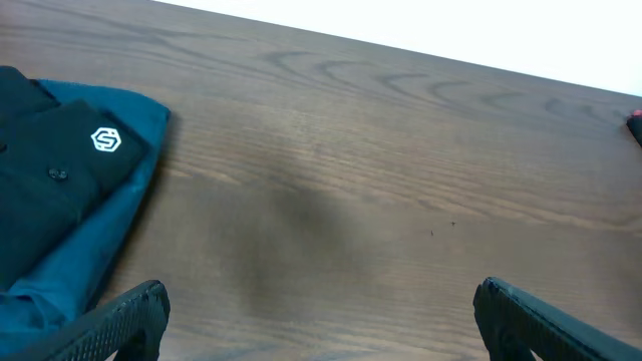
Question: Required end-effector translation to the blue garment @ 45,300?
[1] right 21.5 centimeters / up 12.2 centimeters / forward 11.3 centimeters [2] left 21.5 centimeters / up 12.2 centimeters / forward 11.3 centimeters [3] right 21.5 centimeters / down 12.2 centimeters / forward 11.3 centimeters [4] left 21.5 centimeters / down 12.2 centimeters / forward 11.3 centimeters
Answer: [4] left 21.5 centimeters / down 12.2 centimeters / forward 11.3 centimeters

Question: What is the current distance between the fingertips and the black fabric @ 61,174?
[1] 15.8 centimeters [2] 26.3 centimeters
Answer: [2] 26.3 centimeters

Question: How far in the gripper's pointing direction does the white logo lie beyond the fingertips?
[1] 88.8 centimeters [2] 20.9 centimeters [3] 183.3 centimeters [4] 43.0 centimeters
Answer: [2] 20.9 centimeters

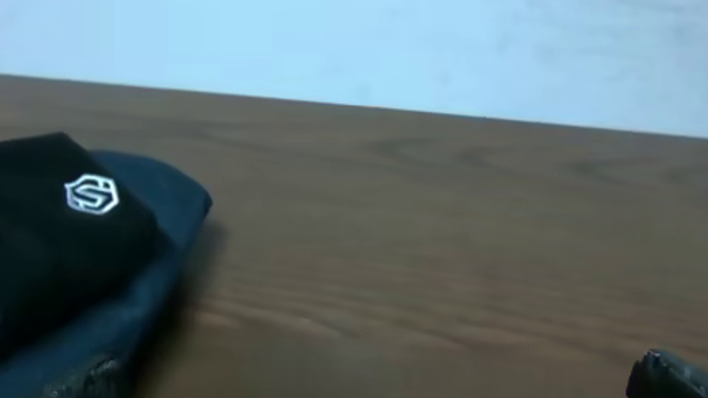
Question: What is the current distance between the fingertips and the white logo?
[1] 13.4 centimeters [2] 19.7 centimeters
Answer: [2] 19.7 centimeters

